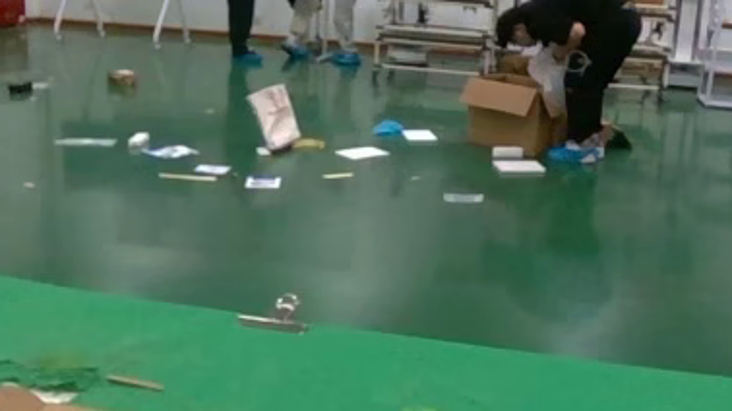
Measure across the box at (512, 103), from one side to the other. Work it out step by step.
Real size: about 39.4 cm
Edges: (512, 76), (512, 144)
Size in pixels = 144 - 76 = 68 px
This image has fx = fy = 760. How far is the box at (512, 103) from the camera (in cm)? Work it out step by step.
Depth = focal length * real size / size in pixels = 760 * 39.4 / 68 = 440.4 cm
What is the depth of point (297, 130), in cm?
439.8
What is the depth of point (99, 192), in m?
3.389
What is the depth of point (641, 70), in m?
6.291
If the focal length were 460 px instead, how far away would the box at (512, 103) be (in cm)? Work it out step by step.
Depth = focal length * real size / size in pixels = 460 * 39.4 / 68 = 266.5 cm
